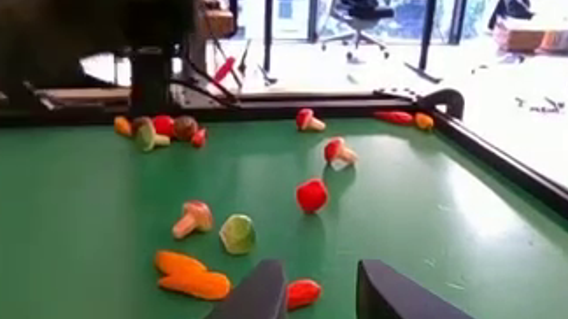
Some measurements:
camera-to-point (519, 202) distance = 0.51 m
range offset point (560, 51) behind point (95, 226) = 3.55 m
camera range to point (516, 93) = 3.60 m
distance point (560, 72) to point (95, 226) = 4.01 m
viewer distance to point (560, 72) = 3.86 m
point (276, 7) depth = 3.61 m
